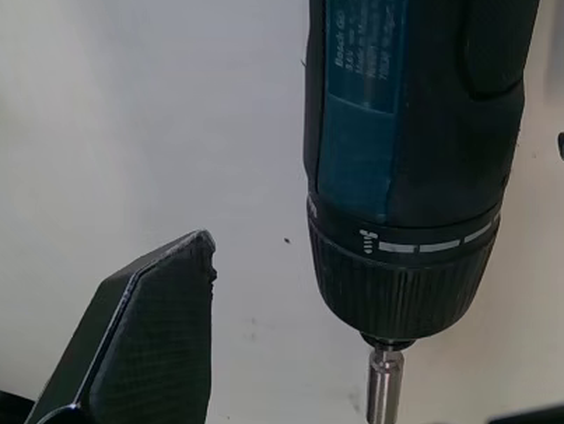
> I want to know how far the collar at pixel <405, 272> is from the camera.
10.8cm
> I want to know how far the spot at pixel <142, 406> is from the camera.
7.6cm
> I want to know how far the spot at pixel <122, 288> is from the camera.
8.3cm
